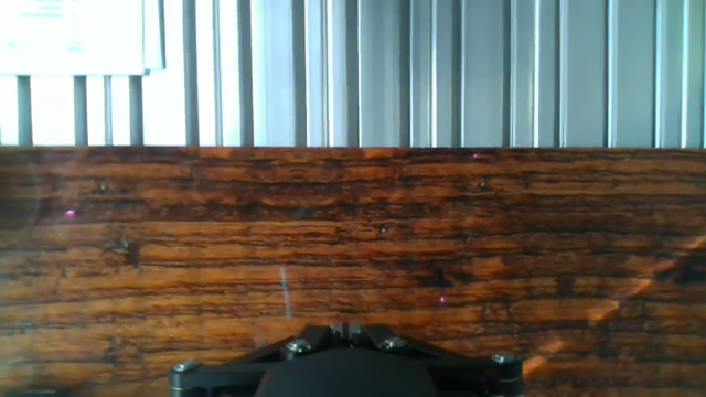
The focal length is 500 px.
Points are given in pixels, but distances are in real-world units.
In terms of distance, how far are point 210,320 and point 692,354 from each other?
1.265 ft

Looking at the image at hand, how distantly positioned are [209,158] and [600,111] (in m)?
0.306

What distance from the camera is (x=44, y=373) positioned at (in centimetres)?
37.2

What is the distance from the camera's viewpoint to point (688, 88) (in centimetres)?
39.7

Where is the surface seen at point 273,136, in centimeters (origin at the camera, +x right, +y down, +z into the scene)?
(-6.3, -4.4, 37.9)

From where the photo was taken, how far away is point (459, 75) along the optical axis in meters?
0.387

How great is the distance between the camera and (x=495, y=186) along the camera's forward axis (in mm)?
389

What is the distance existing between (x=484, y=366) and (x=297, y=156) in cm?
27.8

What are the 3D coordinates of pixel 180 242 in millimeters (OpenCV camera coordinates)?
(-132, 36, 375)

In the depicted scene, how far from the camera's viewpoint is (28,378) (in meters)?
0.371

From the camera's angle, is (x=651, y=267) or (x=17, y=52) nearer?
(x=17, y=52)

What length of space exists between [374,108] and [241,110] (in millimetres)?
101

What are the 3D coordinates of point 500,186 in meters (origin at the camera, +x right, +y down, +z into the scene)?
(0.112, -0.005, 0.389)

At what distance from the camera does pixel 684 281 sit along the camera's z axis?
1.317 feet

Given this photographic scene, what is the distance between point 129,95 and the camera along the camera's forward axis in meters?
0.371

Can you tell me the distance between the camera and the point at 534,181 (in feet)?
1.282

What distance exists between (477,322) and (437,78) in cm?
19.3

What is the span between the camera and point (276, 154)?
14.88 inches

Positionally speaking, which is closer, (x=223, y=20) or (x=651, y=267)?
(x=223, y=20)

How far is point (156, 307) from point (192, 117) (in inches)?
5.71
